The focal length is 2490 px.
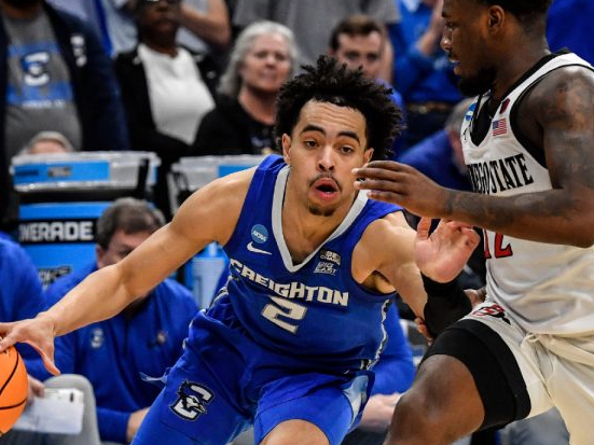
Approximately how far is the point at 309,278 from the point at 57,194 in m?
4.71

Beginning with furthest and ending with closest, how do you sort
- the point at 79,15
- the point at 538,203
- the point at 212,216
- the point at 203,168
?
the point at 79,15, the point at 203,168, the point at 212,216, the point at 538,203

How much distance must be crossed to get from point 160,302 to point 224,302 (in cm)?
288

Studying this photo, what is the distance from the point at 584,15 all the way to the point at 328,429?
8.50 meters

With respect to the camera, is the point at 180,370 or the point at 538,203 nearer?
the point at 538,203

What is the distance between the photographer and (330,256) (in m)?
8.89

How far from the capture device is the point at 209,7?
17238 mm

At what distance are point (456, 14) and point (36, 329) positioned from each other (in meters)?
1.83

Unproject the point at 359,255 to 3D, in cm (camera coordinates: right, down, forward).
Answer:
(22, 12, 884)

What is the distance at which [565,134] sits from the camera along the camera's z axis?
22.8ft

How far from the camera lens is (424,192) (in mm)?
6850

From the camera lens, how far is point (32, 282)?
40.8 ft

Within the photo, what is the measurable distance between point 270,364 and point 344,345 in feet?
0.93

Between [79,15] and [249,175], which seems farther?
[79,15]

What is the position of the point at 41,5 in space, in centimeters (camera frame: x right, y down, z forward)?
(-153, -130, 1494)

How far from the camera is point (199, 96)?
15667mm

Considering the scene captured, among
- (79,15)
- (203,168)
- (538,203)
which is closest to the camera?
(538,203)

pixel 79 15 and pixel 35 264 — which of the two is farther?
pixel 79 15

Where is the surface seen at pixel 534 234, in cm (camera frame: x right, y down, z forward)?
(65, 3, 682)

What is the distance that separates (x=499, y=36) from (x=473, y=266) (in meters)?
5.64

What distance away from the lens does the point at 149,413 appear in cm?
928

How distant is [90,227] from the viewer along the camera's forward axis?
44.3ft

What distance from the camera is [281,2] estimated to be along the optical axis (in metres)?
17.1
